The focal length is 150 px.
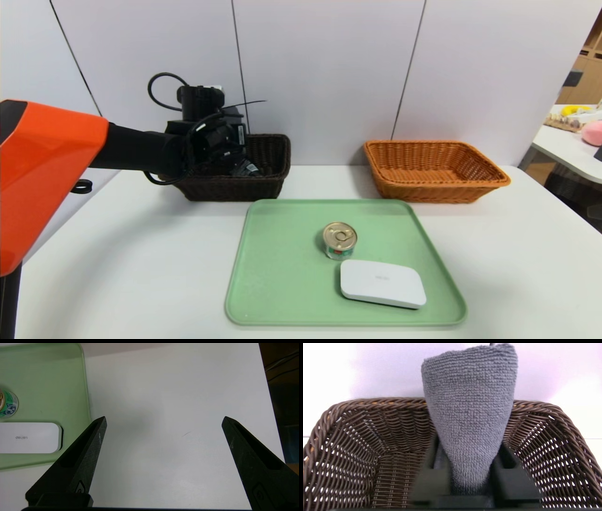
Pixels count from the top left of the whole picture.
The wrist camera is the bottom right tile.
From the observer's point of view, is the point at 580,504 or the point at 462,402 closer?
the point at 462,402

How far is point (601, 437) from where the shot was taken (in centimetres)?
30.6

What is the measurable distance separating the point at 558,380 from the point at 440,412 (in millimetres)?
174

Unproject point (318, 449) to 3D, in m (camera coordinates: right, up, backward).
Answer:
(-0.136, -0.022, -0.151)

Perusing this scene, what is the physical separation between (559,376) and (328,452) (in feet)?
0.891

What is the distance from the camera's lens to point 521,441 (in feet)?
0.785

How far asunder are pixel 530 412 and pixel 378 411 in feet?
0.635

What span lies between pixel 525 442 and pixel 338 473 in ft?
0.830

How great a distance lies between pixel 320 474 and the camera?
14.8 centimetres

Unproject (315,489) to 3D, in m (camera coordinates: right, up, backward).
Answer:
(-0.131, -0.059, -0.144)

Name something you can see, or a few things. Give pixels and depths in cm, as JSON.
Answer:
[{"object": "dark brown basket", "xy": [350, 436], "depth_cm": 18.7}, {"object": "rolled dark grey cloth", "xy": [470, 401], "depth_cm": 7.0}]

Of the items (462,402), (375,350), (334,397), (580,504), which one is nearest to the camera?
(462,402)

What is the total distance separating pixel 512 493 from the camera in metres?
0.065

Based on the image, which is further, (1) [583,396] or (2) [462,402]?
(1) [583,396]

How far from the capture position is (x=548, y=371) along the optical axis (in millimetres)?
166

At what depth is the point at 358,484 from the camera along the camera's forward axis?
196 mm

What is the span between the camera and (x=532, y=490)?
0.067 metres

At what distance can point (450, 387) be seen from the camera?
0.070 m
